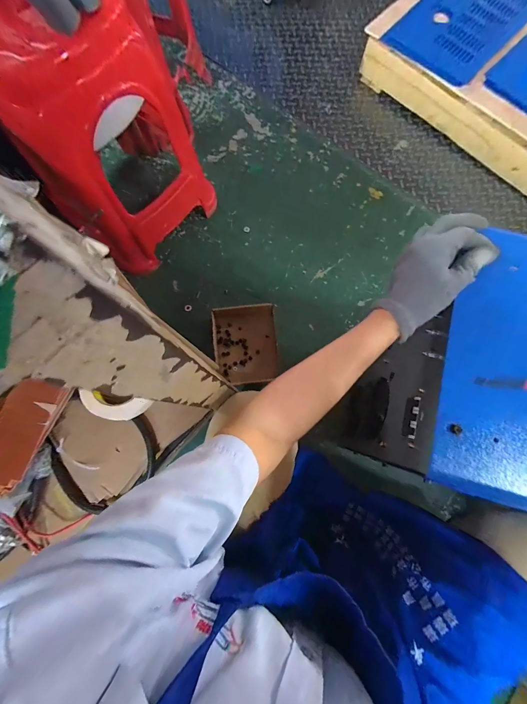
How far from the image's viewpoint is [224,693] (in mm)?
181

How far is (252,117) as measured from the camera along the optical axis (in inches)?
40.18

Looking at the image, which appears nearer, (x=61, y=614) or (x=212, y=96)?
(x=61, y=614)

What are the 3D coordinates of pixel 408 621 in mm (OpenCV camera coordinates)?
(186, 346, 375)

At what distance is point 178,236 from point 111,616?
92.3 centimetres

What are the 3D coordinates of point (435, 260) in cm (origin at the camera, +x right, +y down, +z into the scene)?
(19.0, -10.0, 32.1)

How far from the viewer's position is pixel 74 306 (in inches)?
3.54

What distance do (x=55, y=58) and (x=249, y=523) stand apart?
0.88 m

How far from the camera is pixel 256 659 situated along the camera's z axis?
0.678 ft

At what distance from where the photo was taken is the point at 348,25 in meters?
1.10

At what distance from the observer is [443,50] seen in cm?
87.8

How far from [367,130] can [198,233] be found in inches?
27.21

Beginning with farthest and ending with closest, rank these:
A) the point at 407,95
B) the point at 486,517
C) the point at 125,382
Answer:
1. the point at 407,95
2. the point at 486,517
3. the point at 125,382

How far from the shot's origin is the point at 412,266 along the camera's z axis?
336 millimetres

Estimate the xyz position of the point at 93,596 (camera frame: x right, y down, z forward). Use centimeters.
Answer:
(-9.6, 13.8, 16.5)

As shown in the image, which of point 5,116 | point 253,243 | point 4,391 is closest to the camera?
point 4,391

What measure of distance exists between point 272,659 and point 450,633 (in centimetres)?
28.3

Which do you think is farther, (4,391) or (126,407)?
(126,407)

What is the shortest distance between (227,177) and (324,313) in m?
0.57

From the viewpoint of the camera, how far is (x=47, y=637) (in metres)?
0.15

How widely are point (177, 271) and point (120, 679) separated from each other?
876 millimetres

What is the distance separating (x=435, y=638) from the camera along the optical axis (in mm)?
356

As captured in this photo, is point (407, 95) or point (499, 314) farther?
point (407, 95)
